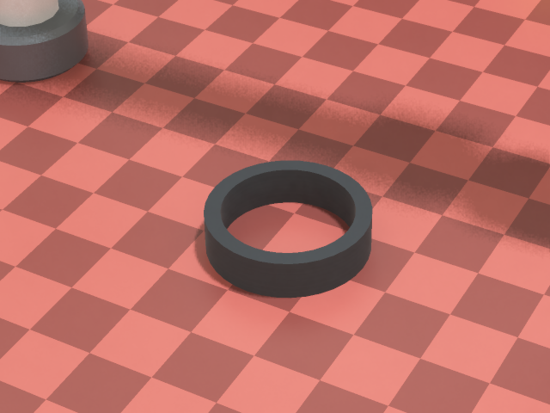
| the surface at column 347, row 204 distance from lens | 84 cm. |
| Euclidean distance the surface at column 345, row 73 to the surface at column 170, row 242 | 21 cm. |
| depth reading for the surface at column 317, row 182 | 85 cm. |
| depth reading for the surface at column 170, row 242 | 84 cm. |
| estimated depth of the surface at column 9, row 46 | 95 cm. |
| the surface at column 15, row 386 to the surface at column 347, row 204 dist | 22 cm. |
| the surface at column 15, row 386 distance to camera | 75 cm. |
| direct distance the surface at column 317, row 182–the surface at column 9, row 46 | 24 cm. |
